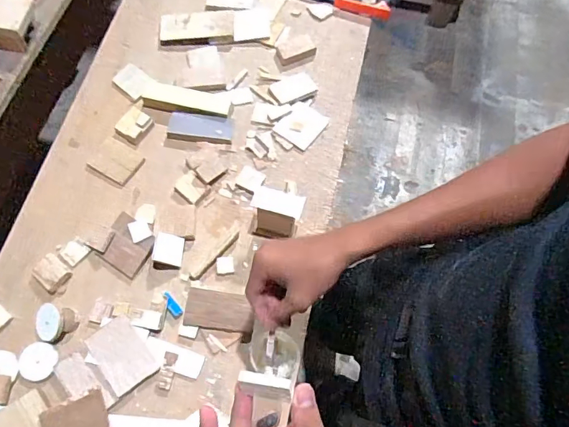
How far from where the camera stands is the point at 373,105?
179.9 cm

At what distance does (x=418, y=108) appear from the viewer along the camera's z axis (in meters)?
1.818

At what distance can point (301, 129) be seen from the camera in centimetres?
83.2

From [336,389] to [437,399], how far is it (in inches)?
3.78

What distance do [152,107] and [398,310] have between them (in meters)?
0.592

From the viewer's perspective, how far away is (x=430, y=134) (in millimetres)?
1766

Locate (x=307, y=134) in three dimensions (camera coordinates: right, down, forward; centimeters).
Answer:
(4.1, -14.6, 83.1)

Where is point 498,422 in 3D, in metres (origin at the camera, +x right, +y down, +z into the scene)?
(0.191, 0.188, 0.392)

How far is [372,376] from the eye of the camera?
0.439 m

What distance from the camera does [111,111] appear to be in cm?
81.6

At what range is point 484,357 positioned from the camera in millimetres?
419

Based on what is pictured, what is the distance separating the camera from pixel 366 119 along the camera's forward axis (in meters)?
1.768

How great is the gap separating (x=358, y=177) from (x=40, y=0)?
1.127 metres

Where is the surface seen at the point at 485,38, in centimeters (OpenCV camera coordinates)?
(84.7, -73.8, 196.2)

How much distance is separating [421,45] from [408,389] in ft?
5.916

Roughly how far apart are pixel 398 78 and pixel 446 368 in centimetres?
161.9

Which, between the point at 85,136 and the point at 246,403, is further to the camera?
the point at 85,136

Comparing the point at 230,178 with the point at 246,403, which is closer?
the point at 246,403

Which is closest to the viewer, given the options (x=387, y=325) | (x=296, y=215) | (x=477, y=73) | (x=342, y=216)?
(x=387, y=325)

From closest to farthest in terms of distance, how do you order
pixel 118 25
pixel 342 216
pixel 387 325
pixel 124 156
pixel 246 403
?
pixel 246 403 → pixel 387 325 → pixel 124 156 → pixel 118 25 → pixel 342 216

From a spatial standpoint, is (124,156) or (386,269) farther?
(124,156)

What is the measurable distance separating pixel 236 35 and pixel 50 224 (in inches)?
20.23

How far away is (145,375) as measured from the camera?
62.7 centimetres
